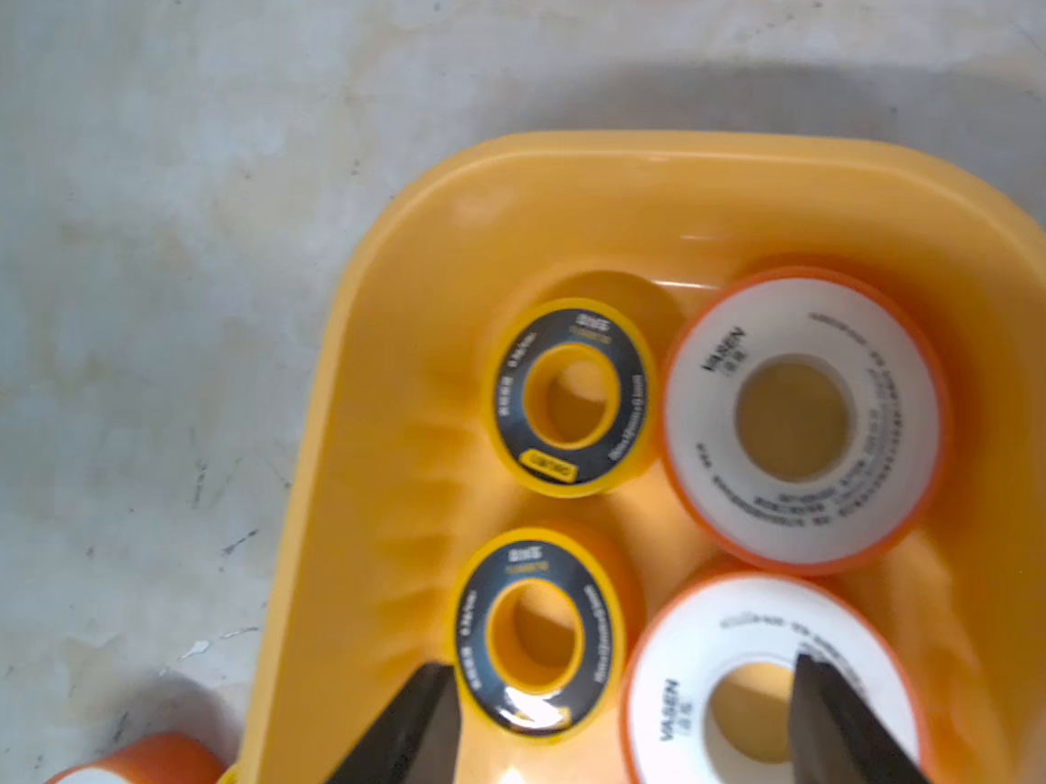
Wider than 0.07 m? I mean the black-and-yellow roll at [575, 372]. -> no
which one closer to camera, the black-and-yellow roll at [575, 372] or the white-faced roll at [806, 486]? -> the white-faced roll
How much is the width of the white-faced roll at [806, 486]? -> 0.069 m
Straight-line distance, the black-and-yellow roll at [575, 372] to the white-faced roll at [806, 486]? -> 0.071 m
